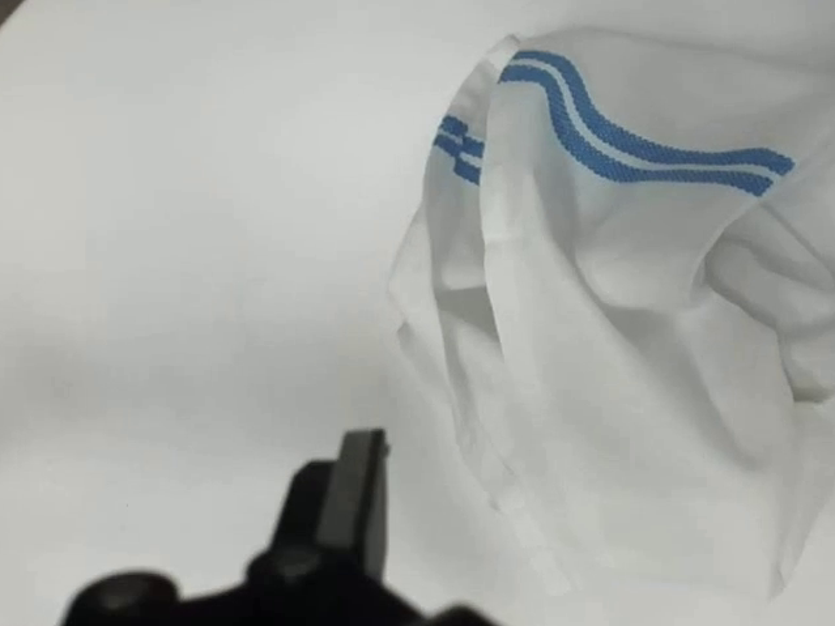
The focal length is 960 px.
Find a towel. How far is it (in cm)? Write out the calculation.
Position in the image: (651, 360)
Endpoints: (627, 572), (675, 44)
Size in the image = sqrt((675 - 627)**2 + (572 - 44)**2) = 530 px
Real size ~ 23.1 cm
Distance from the camera = focal length * real size / size in the image = 960 * 23.1 / 530 = 41.8 cm
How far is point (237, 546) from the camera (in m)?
0.491
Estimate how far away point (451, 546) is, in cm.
47.2
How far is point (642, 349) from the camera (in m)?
0.385
